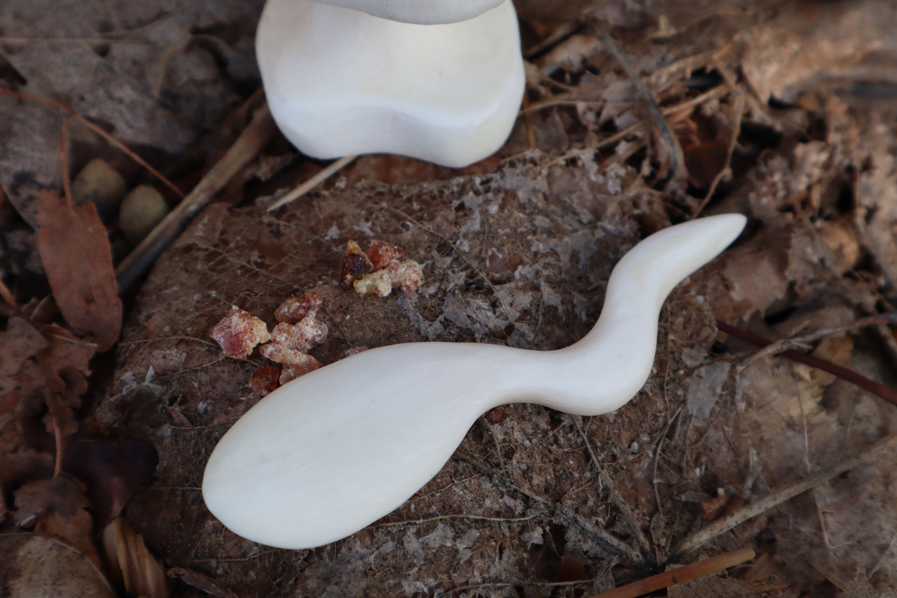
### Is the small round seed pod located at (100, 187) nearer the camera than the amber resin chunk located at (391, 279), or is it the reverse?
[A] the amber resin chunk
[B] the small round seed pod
[A]

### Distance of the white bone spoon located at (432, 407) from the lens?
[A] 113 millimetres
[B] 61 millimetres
[A]

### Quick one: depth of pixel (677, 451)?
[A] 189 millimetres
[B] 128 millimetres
[B]

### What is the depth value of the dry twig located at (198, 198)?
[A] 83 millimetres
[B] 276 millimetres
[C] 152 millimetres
[C]

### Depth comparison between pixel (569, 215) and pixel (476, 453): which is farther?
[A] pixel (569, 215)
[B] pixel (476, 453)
[A]

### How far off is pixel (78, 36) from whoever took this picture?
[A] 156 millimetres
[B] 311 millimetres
[A]

